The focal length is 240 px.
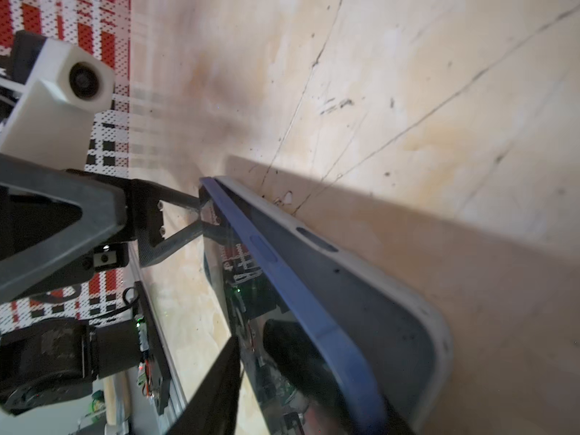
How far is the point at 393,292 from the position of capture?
0.249ft

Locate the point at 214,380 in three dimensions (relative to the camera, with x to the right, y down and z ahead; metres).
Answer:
(-0.022, 0.044, 0.072)

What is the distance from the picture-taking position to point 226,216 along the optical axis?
10.6 centimetres

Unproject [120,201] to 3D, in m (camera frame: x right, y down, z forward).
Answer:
(-0.070, -0.006, 0.099)

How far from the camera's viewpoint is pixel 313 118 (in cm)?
10.2

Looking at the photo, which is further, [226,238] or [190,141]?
[190,141]

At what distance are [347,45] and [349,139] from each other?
1.23 inches

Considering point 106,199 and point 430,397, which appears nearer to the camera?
point 430,397

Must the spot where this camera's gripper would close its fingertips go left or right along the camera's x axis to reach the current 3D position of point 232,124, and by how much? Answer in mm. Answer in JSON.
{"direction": "left", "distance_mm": 34}

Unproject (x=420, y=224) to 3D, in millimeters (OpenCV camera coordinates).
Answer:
(38, 2, 73)

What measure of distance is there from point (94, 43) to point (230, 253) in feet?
1.896

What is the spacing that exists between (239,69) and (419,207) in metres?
0.129

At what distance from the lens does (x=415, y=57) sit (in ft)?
0.232

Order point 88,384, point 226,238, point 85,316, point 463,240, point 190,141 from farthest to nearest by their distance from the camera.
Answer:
point 85,316 → point 88,384 → point 190,141 → point 226,238 → point 463,240

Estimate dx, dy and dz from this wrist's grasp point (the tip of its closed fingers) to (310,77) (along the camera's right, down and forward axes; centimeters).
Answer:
(1.2, -10.4, 0.7)

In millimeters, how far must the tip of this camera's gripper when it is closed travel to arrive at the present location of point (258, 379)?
15

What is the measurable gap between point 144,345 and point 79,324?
0.272 feet

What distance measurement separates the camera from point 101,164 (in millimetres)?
517

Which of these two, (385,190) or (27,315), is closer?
(385,190)

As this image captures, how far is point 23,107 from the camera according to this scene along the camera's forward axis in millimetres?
135

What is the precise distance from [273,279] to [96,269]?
0.551ft

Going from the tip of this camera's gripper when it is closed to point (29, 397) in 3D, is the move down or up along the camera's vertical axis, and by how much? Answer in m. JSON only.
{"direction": "down", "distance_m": 0.130}

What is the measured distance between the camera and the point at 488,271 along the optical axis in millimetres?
62

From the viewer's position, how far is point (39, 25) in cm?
39.4

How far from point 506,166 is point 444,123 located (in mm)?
18

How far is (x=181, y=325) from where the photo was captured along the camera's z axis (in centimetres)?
25.9

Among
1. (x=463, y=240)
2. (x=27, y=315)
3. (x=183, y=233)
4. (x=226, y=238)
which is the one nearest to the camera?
(x=463, y=240)
